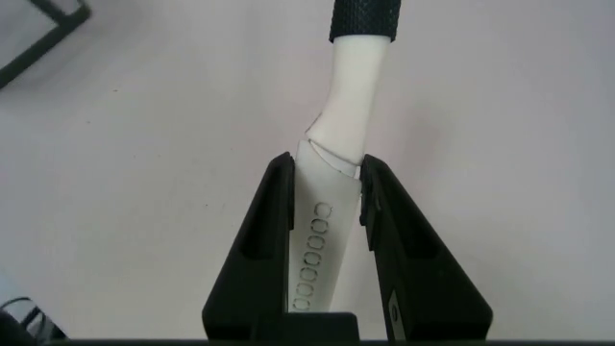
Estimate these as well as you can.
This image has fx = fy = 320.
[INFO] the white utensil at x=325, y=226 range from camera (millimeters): 118
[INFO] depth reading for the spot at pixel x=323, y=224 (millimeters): 117
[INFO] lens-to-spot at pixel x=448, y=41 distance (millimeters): 263
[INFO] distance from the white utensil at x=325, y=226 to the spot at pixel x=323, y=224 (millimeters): 1
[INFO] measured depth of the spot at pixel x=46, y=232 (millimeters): 236
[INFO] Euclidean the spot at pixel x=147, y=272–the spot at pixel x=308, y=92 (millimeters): 182
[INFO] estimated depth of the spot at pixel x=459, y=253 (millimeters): 226
